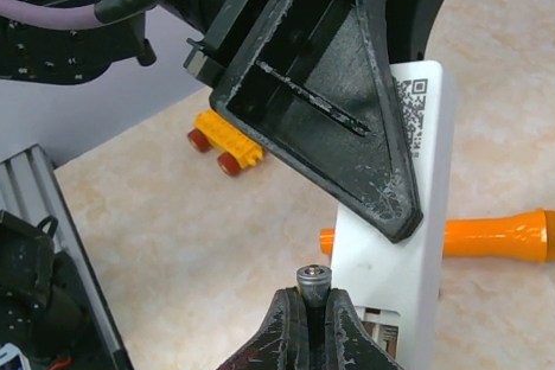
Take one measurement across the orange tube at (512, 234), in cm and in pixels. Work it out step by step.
Real size ~ 3.7 cm
Edges: (512, 216), (512, 257)
Apparent size = 257 - 216 = 41 px
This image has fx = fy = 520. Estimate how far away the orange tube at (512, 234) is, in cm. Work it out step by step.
Distance = focal length * real size / apparent size = 520 * 3.7 / 41 = 46.9 cm
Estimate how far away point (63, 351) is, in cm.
48.5
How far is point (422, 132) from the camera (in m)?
0.173
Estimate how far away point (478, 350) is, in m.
0.437
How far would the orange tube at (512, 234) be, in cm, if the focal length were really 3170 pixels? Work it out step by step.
Distance = focal length * real size / apparent size = 3170 * 3.7 / 41 = 286.1 cm
